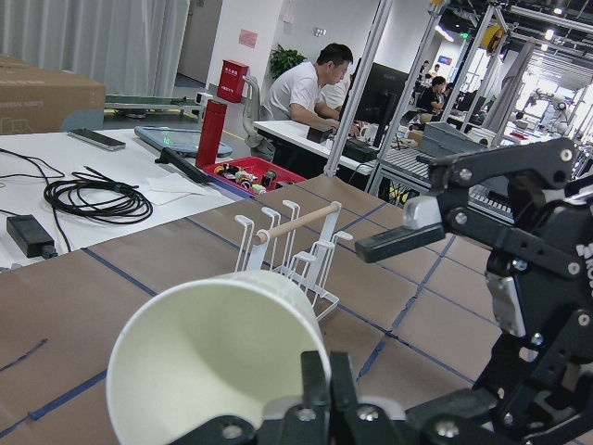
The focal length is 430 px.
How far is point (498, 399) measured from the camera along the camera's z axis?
8.51 inches

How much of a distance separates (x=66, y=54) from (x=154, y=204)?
127.31 inches

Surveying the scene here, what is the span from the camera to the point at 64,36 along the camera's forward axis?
3.494m

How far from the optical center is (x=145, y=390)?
187mm

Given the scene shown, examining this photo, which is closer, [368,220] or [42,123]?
[368,220]

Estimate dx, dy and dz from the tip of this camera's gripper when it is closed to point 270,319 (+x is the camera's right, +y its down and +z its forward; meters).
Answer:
(-0.027, -0.009, 0.059)

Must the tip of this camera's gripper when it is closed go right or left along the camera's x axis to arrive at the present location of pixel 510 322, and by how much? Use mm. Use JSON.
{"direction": "right", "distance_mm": 89}

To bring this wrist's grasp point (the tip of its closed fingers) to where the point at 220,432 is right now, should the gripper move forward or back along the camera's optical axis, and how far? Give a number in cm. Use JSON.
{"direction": "back", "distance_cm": 5.7}

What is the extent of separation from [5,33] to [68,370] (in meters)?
3.578

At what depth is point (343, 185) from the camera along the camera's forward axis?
4.742 ft

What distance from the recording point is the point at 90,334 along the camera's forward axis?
54.7 cm

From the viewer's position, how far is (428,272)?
1.030 m

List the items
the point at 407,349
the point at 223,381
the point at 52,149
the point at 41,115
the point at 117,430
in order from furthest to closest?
the point at 41,115 > the point at 52,149 > the point at 407,349 > the point at 223,381 > the point at 117,430

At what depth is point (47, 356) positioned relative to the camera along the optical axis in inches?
19.61

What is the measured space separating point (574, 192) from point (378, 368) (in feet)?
1.653

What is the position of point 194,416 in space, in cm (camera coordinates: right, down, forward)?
(-4.8, 8.9, 19.8)

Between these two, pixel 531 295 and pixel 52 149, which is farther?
pixel 52 149

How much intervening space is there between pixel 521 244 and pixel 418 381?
0.523 m

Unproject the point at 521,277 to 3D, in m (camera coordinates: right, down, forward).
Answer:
(0.104, 0.025, 0.201)

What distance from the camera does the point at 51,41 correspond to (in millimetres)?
3420

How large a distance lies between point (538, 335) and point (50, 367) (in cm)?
49.7

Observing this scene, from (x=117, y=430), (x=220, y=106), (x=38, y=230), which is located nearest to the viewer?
(x=117, y=430)

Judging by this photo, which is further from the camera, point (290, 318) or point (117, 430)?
point (290, 318)

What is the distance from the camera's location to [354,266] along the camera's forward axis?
938 millimetres

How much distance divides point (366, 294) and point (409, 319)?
0.304 ft

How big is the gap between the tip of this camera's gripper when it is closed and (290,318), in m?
0.056

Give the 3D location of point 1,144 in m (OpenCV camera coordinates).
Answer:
(-0.792, -0.214, 1.140)
